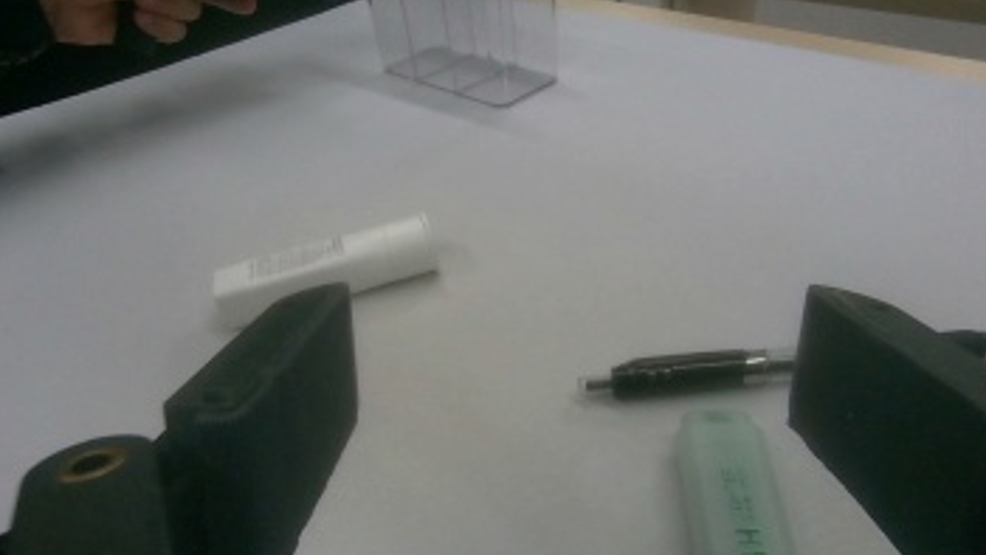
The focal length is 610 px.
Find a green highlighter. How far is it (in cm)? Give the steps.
Pixel: (745, 531)
Endpoints: (686, 522), (783, 505)
Size in pixels = √((783 − 686)² + (522 − 505)²) = 98 px
Physical size ≈ 2.5 cm
Depth = focal length × physical size / size in pixels = 610 × 2.5 / 98 = 15.6 cm
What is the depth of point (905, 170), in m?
0.304
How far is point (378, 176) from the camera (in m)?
0.337
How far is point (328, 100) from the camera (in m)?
0.423
